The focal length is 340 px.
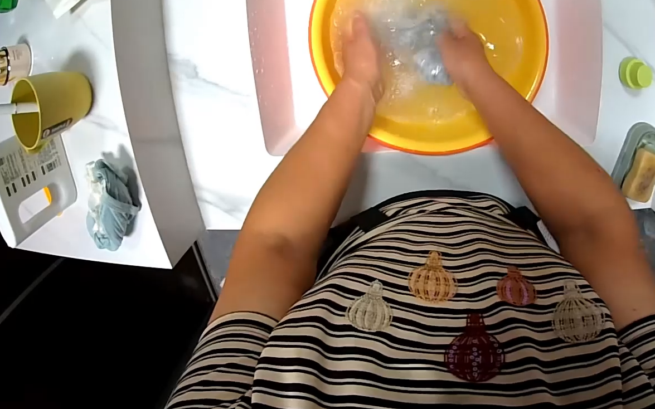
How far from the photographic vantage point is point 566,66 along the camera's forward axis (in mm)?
418

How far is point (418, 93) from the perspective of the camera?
50.5cm

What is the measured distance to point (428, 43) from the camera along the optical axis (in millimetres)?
424

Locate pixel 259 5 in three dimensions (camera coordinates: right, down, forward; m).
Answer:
(-0.107, -0.286, 0.435)

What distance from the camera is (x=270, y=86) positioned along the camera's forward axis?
0.492 m

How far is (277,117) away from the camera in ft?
1.679

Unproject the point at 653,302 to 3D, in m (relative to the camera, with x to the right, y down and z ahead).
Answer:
(0.232, 0.077, 0.156)

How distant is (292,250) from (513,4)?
439 millimetres

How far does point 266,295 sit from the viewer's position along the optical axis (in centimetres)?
27.0

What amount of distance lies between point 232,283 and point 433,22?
1.356 feet

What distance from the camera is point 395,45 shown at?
0.438 m

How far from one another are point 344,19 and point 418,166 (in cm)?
23.7

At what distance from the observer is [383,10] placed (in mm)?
426

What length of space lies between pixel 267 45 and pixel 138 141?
235mm

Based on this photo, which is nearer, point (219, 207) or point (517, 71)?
point (517, 71)

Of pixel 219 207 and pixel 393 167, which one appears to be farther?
pixel 219 207

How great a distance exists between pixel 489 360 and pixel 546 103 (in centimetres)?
50.7

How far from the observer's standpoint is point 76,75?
0.356m

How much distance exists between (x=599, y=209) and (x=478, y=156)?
221 millimetres

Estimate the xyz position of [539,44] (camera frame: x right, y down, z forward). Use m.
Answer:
(0.285, -0.221, 0.367)
